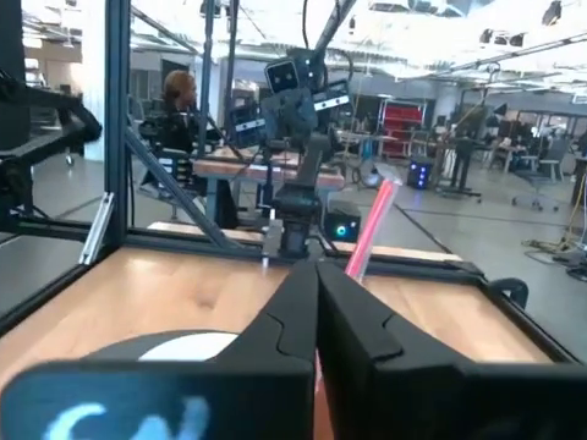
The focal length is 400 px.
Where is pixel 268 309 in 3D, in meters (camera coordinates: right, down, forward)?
(-0.005, 0.017, 0.076)

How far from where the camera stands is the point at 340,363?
0.08 meters

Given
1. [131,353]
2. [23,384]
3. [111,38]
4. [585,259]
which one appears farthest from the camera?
[585,259]

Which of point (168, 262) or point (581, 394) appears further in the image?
point (168, 262)

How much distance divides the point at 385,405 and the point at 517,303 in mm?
794

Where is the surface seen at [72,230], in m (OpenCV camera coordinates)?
(-0.463, 0.022, 0.808)

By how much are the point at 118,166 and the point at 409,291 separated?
23.97 inches

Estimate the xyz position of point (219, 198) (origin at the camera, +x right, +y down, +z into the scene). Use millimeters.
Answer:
(-412, -119, 2193)

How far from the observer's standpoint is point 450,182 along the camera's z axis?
5040 mm

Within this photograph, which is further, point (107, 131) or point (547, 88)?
point (547, 88)

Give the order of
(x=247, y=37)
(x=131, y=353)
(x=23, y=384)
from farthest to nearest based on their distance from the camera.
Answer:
(x=247, y=37)
(x=131, y=353)
(x=23, y=384)

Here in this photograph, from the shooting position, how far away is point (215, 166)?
2.06 meters

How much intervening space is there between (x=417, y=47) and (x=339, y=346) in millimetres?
5164

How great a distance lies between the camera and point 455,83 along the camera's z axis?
4.74m

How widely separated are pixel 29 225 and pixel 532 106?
539.6 cm

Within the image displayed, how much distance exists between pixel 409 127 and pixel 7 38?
162.59 inches

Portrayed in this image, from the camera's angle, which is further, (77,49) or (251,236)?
(77,49)

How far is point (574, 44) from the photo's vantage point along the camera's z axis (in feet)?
15.06

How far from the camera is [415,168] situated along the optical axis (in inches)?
196.81

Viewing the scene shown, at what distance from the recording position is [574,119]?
4.81 meters

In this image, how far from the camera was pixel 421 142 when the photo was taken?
16.140ft

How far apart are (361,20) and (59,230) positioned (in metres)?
4.55

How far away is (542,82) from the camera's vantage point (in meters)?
4.73
